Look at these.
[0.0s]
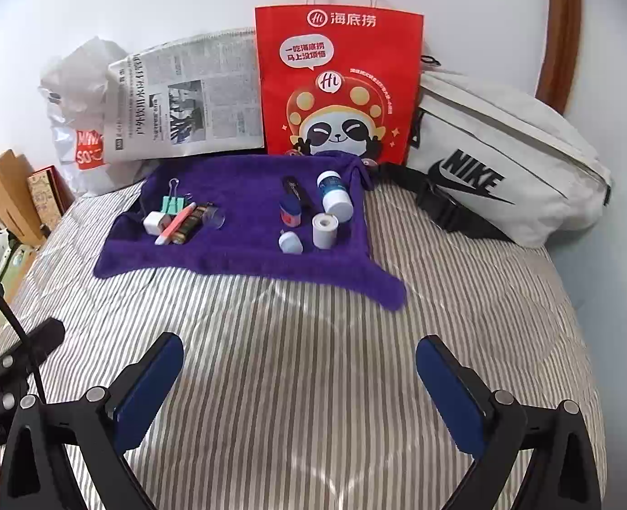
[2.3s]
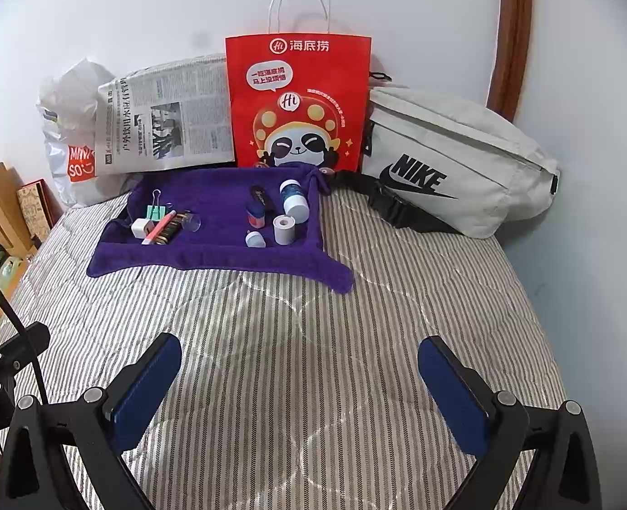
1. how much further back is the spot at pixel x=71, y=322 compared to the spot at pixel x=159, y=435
About 7.3 cm
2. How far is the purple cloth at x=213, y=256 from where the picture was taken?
About 33.4 cm
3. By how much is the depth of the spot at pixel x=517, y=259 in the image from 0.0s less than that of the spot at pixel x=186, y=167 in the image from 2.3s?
14.2 cm
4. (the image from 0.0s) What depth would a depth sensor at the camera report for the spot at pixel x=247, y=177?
About 42.2 cm
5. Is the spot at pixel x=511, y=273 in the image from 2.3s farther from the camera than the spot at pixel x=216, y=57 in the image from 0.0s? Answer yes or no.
Yes
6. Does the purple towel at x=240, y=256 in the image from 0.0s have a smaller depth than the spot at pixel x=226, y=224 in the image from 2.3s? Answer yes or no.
Yes
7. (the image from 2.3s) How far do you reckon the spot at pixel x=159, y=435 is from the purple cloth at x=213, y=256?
About 22.2 cm
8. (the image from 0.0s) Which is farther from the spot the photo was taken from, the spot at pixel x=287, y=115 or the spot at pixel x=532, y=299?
The spot at pixel x=287, y=115
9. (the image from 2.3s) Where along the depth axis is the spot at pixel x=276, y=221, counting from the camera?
About 37.4 cm
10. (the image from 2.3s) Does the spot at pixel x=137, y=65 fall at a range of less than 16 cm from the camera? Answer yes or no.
No
